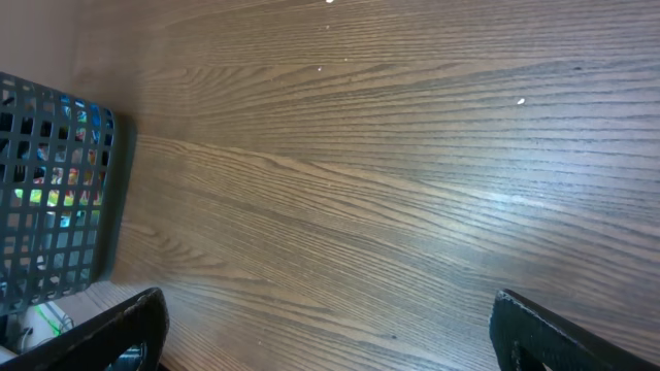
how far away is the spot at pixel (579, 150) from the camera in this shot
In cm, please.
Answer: 27.1 centimetres
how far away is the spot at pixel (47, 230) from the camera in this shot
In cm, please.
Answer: 54.9 centimetres
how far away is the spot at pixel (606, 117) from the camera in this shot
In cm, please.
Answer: 26.2 centimetres
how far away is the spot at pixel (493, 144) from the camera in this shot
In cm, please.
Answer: 30.5 centimetres
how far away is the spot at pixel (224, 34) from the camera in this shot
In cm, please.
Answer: 52.2 centimetres
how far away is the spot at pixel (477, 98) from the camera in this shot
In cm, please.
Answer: 31.5 centimetres
